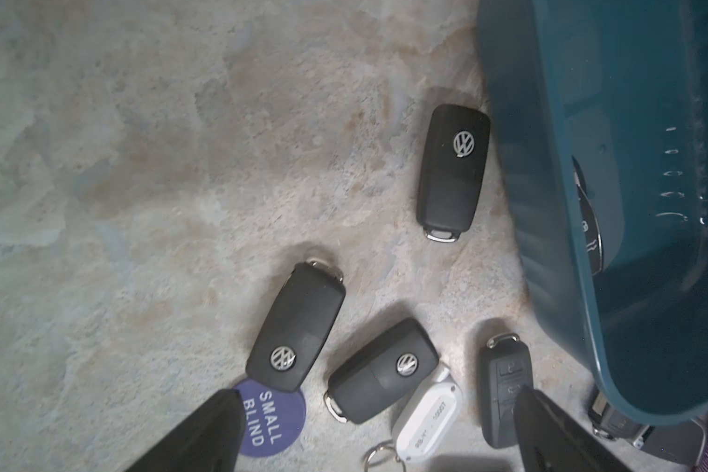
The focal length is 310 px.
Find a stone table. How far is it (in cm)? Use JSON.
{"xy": [141, 124], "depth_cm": 14.8}
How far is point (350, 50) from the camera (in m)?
0.162
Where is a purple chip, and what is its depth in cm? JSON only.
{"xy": [271, 414], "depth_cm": 17.7}
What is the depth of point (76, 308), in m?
0.153
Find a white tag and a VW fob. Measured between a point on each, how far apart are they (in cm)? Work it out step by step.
White tag: at (428, 414), depth ≈ 18.7 cm
VW fob: at (381, 369), depth ≈ 17.3 cm
Difference in the image plane ≈ 4.2 cm
Depth difference = 18.7 - 17.3 = 1.4 cm
Straight-line distance = sqrt(difference in the image plane^2 + depth difference^2) = sqrt(4.2^2 + 1.4^2) = 4.4 cm
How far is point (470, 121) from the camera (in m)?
0.166
